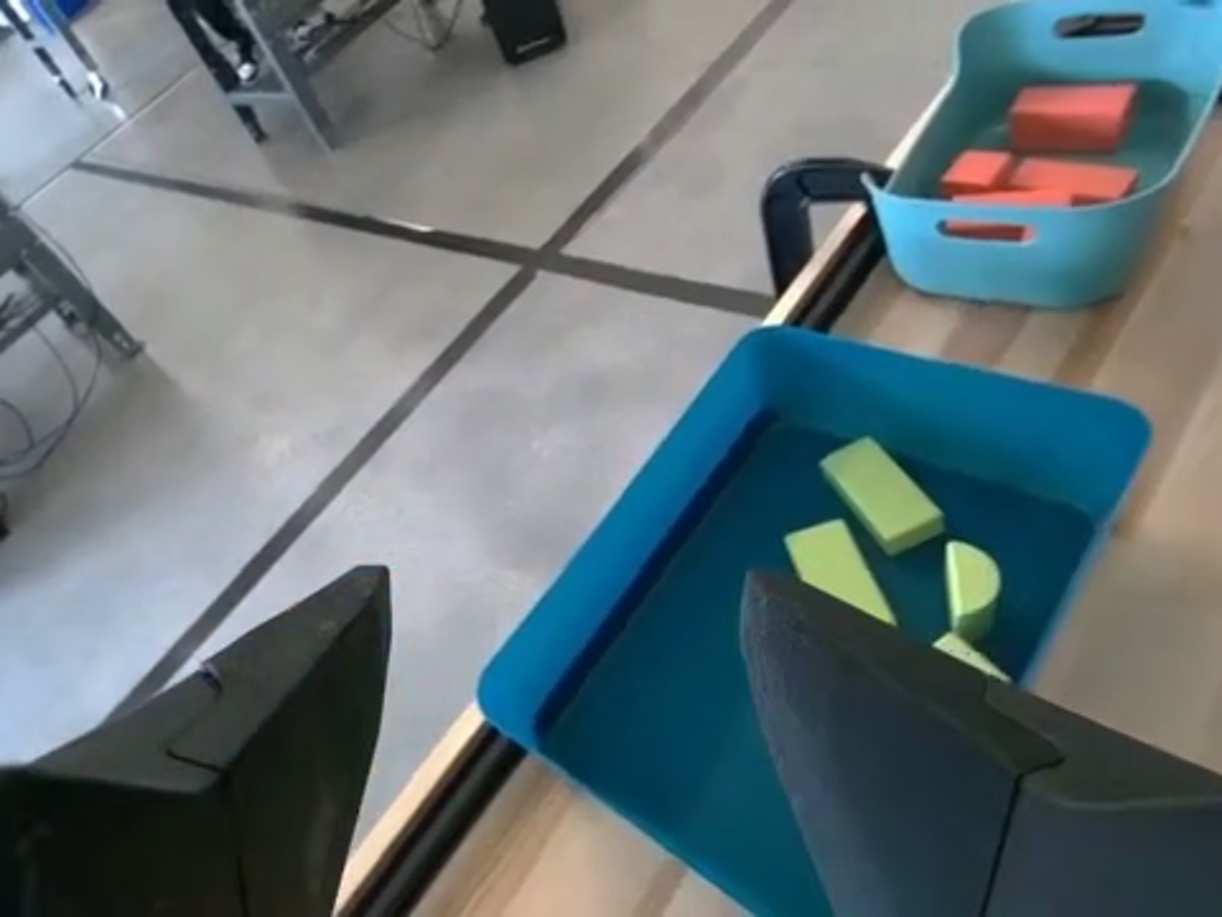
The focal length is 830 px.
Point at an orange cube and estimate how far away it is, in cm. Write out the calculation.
Position in the image: (1070, 118)
Opposite edges: (1071, 87), (1071, 151)
Span in the image = 151 - 87 = 64 px
Real span ≈ 3.9 cm
Distance from the camera = focal length · real span / span in the image = 830 · 3.9 / 64 = 50.6 cm
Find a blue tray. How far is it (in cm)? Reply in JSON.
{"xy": [612, 686], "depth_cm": 41.4}
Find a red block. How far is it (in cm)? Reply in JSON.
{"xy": [978, 169], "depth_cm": 50.8}
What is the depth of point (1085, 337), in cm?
43.7
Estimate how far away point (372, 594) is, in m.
0.094
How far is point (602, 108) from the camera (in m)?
2.776
